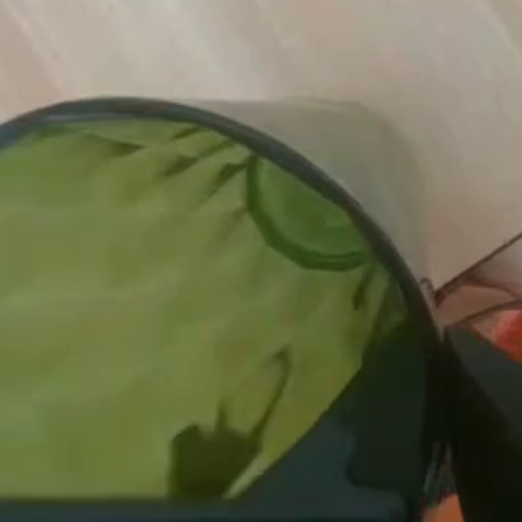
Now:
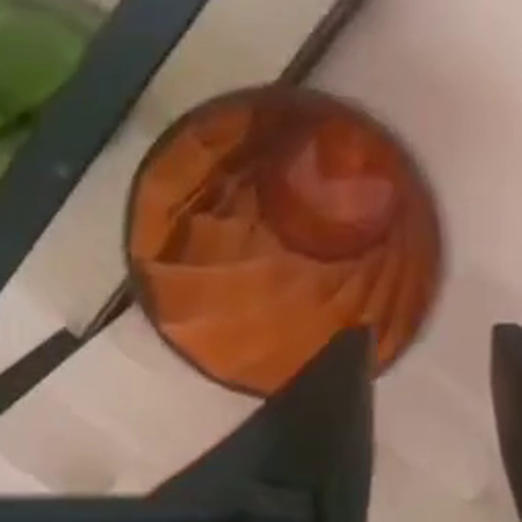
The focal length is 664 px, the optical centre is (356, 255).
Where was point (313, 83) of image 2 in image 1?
[495, 243]
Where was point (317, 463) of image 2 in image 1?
on the gripper
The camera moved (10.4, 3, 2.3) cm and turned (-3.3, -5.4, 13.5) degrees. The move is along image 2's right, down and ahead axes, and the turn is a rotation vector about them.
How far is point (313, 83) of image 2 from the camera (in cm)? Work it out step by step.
Same point in image 1: (495, 243)
Lens distortion: small
Without the rotation = (495, 243) rotated by (3.3, 5.4, -13.5) degrees = (551, 164)
Shift in x = 551 - 313 = 238 px
Pixels from centre = 551 - 356 = 195 px
Depth = (focal length × move right - pixels from centre × move ahead) / shift = (664 × 10.4 - 195 × 2.3) / 238 = (6905.6 - 448.5) / 238 = 6457.1 / 238 = 27.1 cm
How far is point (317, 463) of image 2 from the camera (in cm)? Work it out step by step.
Same point in image 1: it moves with the camera, so can't triangulate
Estimated depth ≈ 6.1 cm
